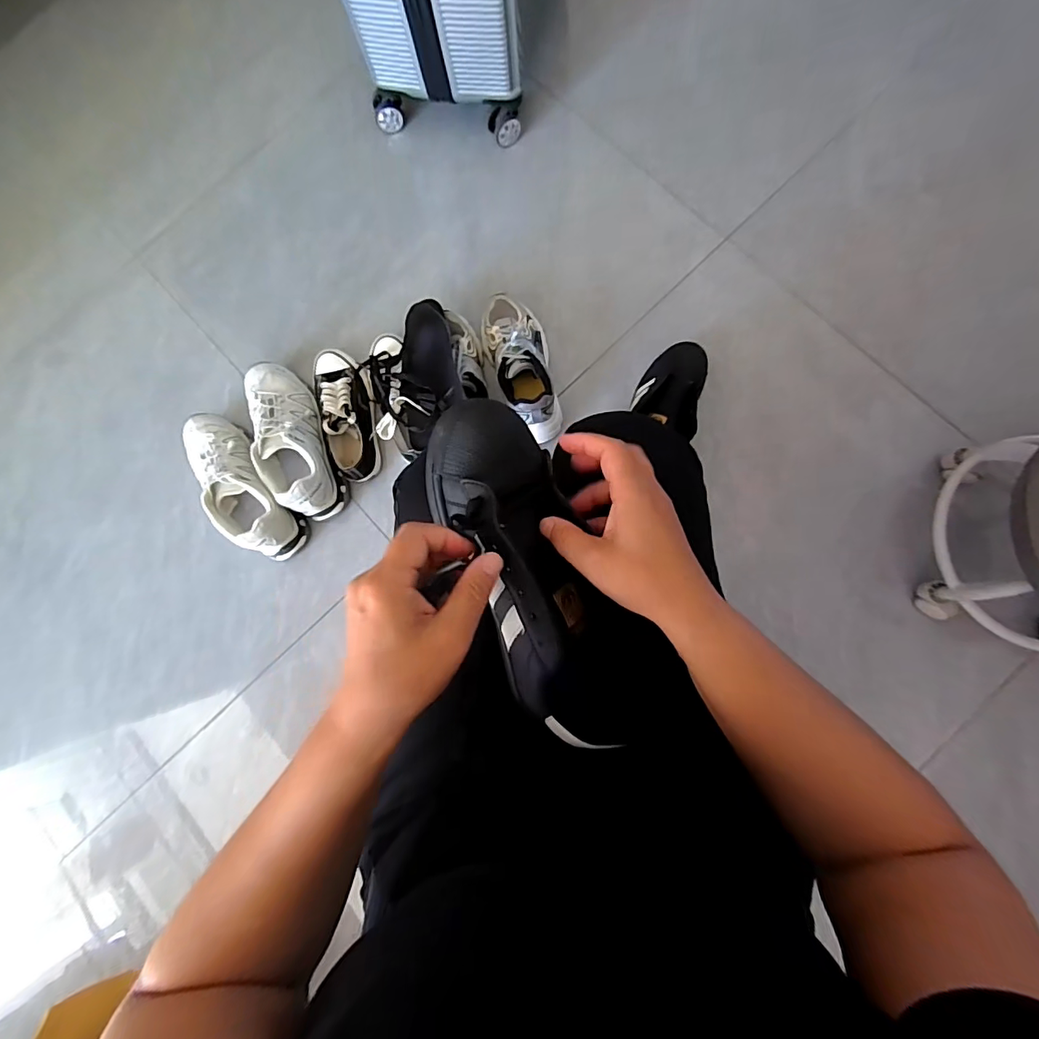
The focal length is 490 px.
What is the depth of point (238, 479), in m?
0.750
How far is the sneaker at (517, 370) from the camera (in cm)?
79.5
